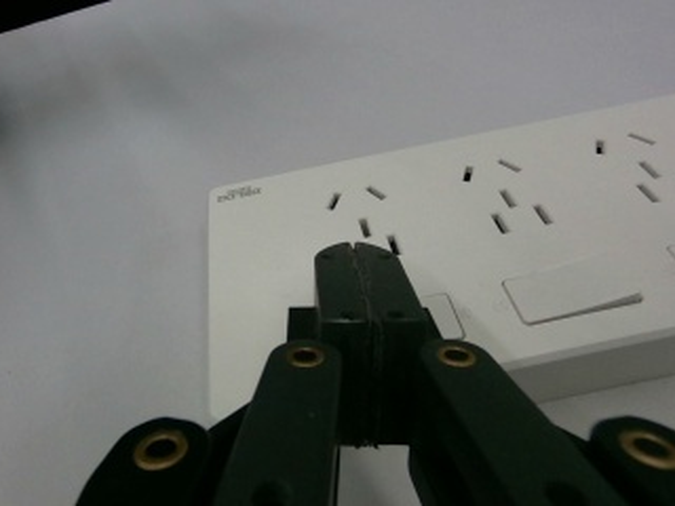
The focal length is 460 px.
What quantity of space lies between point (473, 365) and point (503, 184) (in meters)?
0.088

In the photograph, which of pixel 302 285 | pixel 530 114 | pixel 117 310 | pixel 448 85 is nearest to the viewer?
pixel 302 285

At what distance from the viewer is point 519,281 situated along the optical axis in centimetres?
11.8

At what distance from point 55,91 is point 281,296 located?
24.5 centimetres

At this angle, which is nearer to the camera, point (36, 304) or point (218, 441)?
point (218, 441)

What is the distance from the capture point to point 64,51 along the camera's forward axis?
308mm

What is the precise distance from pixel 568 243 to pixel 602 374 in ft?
0.111

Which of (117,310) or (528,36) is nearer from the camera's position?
(117,310)

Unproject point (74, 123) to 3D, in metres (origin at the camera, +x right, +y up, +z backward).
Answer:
(-0.144, 0.071, -0.242)

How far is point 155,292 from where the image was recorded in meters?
0.159

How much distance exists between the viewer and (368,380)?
8.0 cm

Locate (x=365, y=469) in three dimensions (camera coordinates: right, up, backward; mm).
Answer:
(6, -49, -104)

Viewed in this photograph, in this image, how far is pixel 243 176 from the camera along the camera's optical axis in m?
0.197

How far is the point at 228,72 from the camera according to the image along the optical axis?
0.262 m

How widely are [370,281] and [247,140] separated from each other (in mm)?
146

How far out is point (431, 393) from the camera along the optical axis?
2.66 inches

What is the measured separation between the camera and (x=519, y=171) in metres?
0.146
